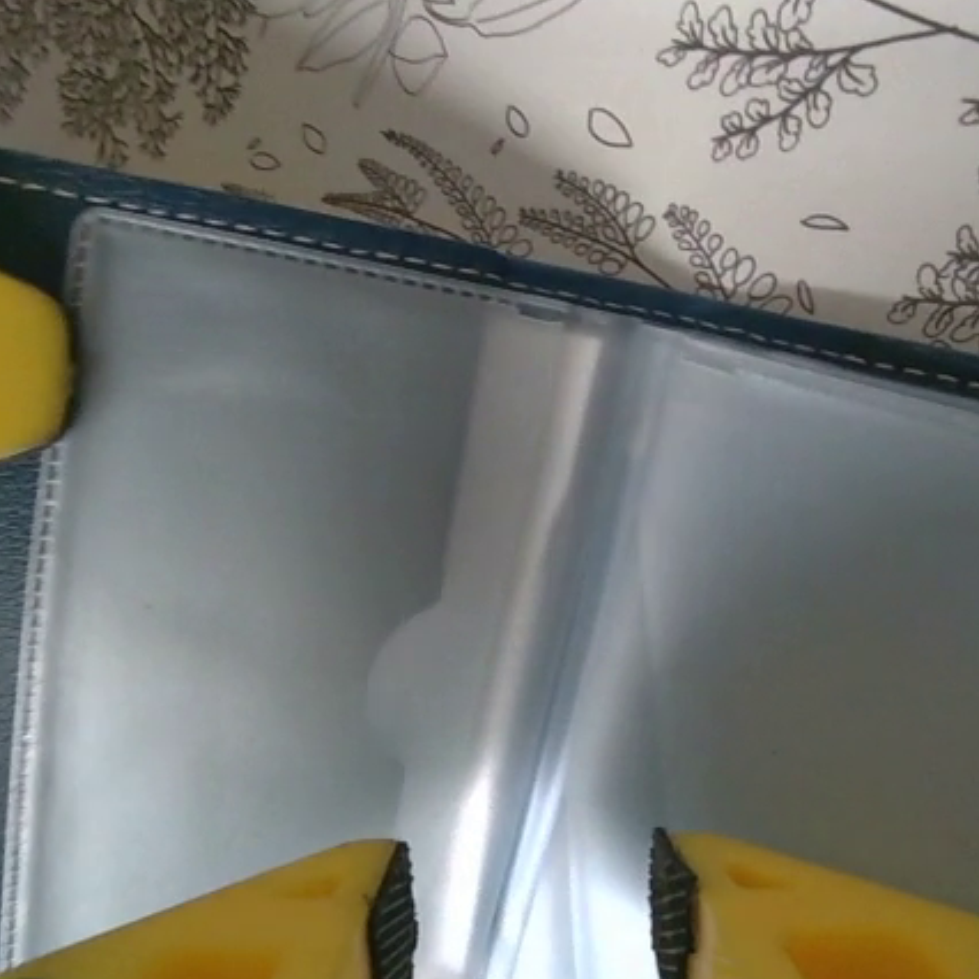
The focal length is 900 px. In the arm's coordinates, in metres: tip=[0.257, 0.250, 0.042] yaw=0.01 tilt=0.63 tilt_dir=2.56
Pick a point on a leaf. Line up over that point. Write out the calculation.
Leaf: pixel (348, 35)
Going straight down, the gripper lands at: (633, 792)
Gap right in the picture ≈ -0.043 m
Gap up in the picture ≈ 0.103 m
Picture right, in the arm's axes = (cos(yaw), sin(yaw)) = (cos(0.01), sin(0.01)) = (1.000, 0.010)
Picture up, in the arm's axes = (-sin(yaw), cos(yaw)) = (-0.010, 1.000)
Move = gap right × picture right + gap up × picture up = -0.043 × (1.000, 0.010) + 0.103 × (-0.010, 1.000) = (-0.044, 0.103) m
Goal = tip + move = (0.257, 0.250) + (-0.044, 0.103) = (0.213, 0.353) m
Distance to move = √((-0.044)² + 0.103²) = 0.112 m
Lined up already (within 0.02 m)? 0.112 ≥ 0.02, so no
